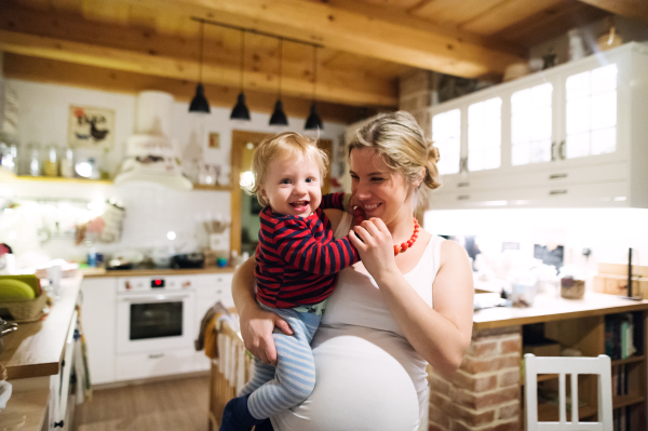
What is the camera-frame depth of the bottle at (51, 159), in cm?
386.1
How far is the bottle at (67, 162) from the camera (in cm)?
391.2
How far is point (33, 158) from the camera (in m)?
3.795
